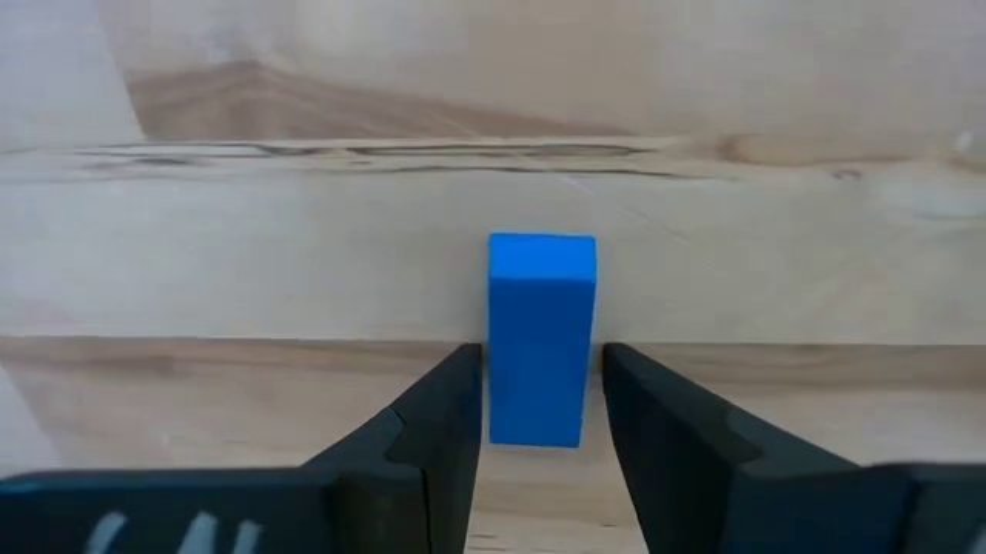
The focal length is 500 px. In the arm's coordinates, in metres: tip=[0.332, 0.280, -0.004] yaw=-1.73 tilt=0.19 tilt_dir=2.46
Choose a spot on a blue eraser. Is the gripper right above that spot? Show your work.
Blue eraser: at (538, 339)
Where the gripper would land: (551, 361)
Error right in the picture ≈ -0.003 m
Error up in the picture ≈ 0.011 m
Picture right, in the arm's axes = (cos(yaw), sin(yaw)) = (cos(-1.73), sin(-1.73)) = (-0.159, -0.987)
Picture up, in the arm's axes = (-sin(yaw), cos(yaw)) = (0.987, -0.159)
Move = error right × picture right + error up × picture up = -0.003 × (-0.159, -0.987) + 0.011 × (0.987, -0.159) = (0.011, 0.001) m
Target = tip + move = (0.332, 0.280) + (0.011, 0.001) = (0.343, 0.281) m
Length of the move = √(0.011² + 0.001²) = 0.011 m
Lined up (within 0.02 m)? 0.011 < 0.02, so yes
